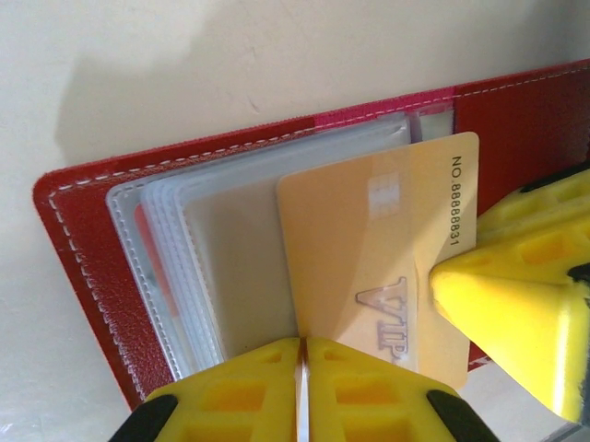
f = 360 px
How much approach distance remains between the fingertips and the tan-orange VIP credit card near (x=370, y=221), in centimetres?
Around 1.0 centimetres to go.
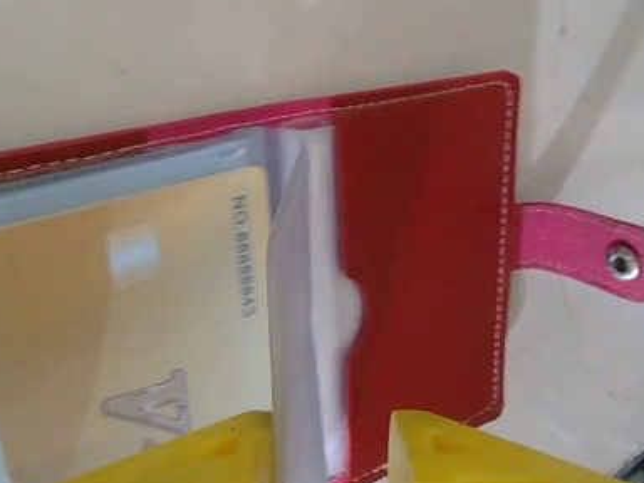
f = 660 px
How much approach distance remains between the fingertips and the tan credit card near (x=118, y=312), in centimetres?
Around 2.2 centimetres to go.
